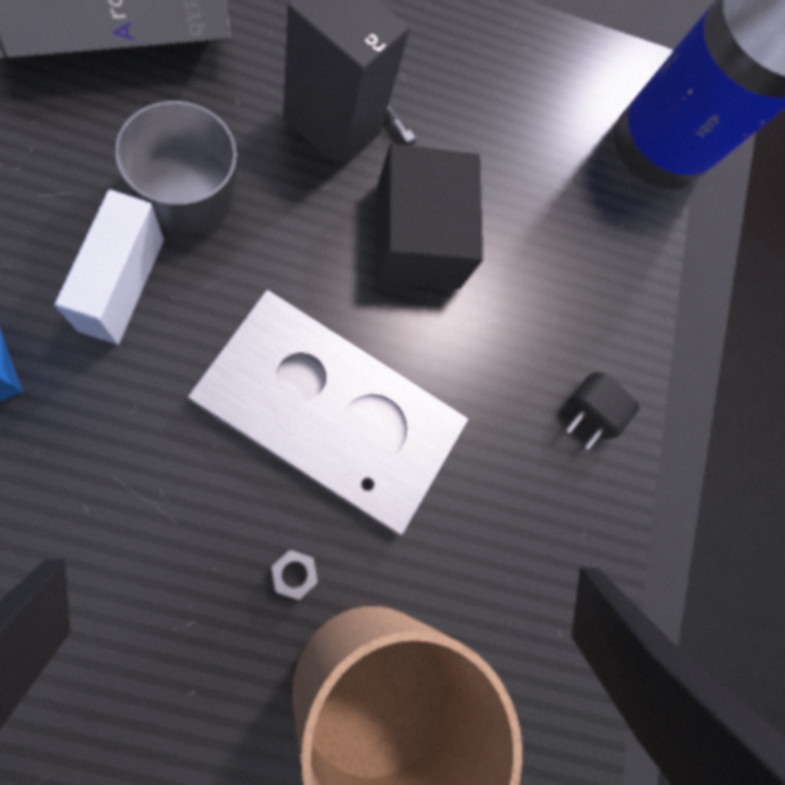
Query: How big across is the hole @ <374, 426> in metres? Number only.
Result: 0.034
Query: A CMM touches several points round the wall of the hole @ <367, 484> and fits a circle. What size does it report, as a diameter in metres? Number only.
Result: 0.007
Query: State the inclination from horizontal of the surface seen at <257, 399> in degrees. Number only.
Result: 0
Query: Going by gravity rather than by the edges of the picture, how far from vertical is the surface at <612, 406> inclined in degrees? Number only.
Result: 90
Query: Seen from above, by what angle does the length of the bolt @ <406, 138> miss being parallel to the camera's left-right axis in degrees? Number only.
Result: 58
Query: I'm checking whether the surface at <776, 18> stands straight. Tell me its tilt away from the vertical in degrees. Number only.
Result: 36
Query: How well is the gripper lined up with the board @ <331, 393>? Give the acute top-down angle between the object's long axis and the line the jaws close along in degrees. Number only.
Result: 31
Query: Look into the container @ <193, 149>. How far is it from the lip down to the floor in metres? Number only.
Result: 0.031
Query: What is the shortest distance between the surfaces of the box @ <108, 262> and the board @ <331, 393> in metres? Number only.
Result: 0.046
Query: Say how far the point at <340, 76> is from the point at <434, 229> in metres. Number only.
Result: 0.083
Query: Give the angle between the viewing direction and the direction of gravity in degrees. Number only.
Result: 18
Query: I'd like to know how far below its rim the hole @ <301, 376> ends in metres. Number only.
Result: 0.010
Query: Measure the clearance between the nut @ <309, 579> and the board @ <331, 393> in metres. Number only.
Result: 0.031
